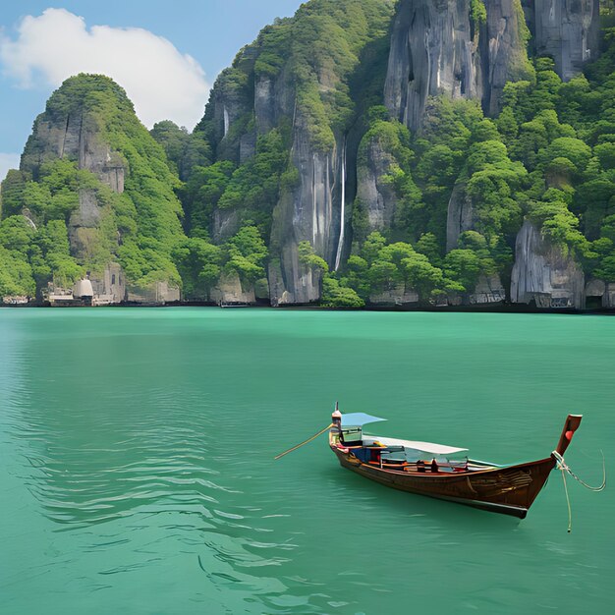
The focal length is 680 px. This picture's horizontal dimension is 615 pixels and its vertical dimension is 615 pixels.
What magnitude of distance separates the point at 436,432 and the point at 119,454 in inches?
292

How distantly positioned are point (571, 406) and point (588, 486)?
27.9ft

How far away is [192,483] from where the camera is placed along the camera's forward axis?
12.7 m

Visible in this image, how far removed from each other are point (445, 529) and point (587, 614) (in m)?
2.75

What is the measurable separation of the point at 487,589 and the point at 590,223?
77.2 m

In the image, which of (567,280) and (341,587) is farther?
(567,280)

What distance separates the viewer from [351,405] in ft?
65.6

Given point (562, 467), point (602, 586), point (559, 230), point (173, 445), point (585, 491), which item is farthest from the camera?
point (559, 230)

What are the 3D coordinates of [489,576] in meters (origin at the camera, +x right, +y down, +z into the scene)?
(2.37, 3.49, 8.80)

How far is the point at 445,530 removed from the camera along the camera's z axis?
10375 mm

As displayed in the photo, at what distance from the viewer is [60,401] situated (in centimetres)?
2158

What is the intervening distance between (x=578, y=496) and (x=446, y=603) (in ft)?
16.0

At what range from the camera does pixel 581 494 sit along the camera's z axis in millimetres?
12023

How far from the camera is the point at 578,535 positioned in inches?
397

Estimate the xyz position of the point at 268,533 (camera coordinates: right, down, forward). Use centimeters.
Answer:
(-58, 341, 1021)

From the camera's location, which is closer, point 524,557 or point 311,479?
point 524,557

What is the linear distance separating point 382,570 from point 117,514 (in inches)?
180

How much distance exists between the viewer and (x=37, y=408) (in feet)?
66.9

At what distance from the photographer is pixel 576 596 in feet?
27.2

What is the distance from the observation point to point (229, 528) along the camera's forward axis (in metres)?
10.5

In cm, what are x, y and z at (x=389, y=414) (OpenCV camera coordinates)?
(228, 297, 1888)

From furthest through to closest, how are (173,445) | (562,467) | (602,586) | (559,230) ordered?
(559,230) > (173,445) > (562,467) > (602,586)

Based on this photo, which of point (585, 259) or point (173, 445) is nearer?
point (173, 445)
